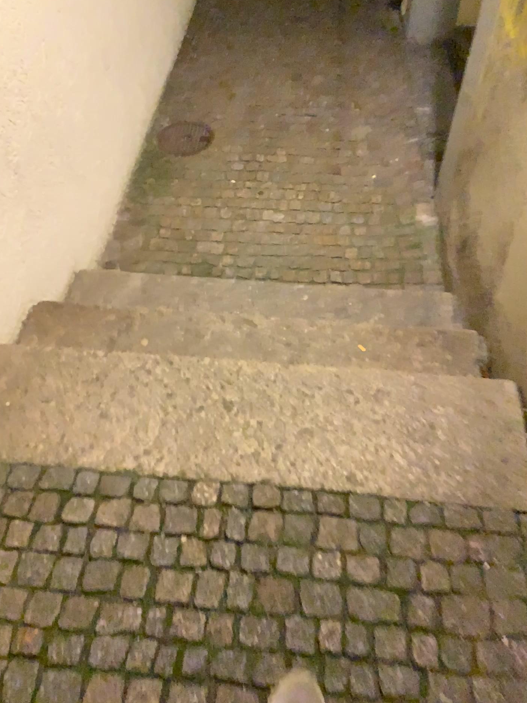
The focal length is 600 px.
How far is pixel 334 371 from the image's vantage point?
156cm

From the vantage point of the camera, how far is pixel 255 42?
380 centimetres

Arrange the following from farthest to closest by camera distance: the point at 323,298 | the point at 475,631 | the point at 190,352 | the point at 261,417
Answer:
the point at 323,298 → the point at 190,352 → the point at 261,417 → the point at 475,631

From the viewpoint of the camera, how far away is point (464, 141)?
207cm

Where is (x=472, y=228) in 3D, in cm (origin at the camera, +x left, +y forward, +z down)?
(-66, 191, -39)

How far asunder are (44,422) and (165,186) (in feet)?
5.74

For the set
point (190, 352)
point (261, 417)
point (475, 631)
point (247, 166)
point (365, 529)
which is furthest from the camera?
point (247, 166)

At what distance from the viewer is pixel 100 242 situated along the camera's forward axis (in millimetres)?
2565

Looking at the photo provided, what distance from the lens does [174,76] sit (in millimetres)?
3541

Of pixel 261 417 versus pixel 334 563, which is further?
pixel 261 417

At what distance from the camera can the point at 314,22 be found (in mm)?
3939

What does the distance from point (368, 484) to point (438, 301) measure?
1.10 metres

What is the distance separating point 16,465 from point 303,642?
29.1 inches

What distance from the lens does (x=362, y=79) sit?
3457 millimetres

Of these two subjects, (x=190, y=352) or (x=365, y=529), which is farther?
(x=190, y=352)

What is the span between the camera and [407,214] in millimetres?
2713

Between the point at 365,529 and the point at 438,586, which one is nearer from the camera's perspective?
the point at 438,586

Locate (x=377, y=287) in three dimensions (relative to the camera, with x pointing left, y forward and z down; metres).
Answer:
(-0.44, 2.35, -0.25)

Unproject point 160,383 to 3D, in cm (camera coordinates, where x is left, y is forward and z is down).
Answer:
(26, 152, 8)

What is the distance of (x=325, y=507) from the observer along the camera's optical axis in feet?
4.21

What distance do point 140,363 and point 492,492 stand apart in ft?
2.96

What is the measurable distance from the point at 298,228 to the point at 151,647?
1939 mm

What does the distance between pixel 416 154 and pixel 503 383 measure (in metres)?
1.84
